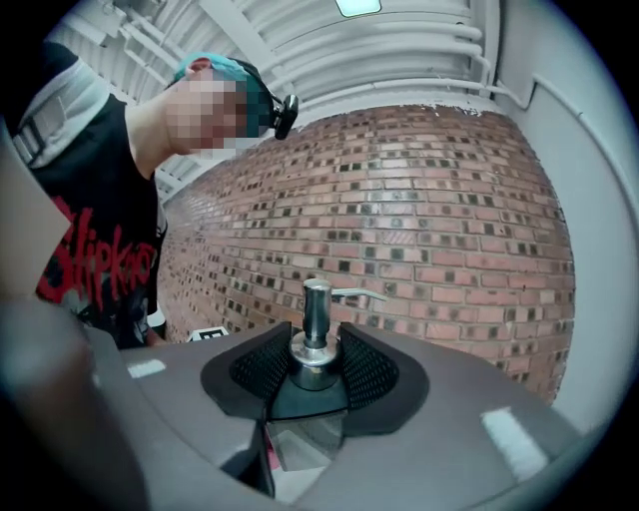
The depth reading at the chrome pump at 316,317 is 0.091 meters.
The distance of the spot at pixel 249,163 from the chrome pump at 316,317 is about 1.443 meters.
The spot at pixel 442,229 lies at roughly 0.460 meters from the camera.
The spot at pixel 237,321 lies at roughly 0.722 meters from the camera.
